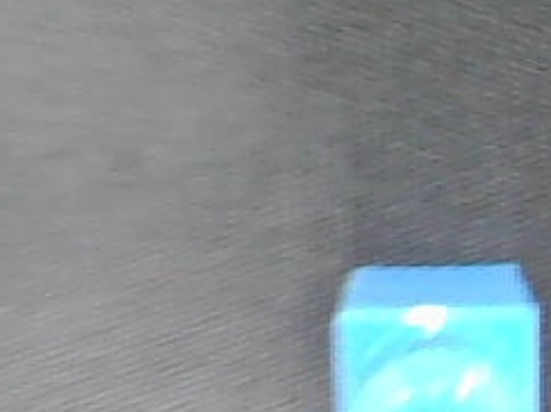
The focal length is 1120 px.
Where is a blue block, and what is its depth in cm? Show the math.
Location: (436, 344)
Endpoints: (336, 391), (538, 387)
Size in the image = sqrt((538 - 336)**2 + (391 - 387)**2) = 202 px
Physical size ~ 3.3 cm
Distance = focal length * physical size / size in the image = 1120 * 3.3 / 202 = 18.3 cm
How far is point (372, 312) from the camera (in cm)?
18.1
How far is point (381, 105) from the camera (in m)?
0.207
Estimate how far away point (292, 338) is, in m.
0.214
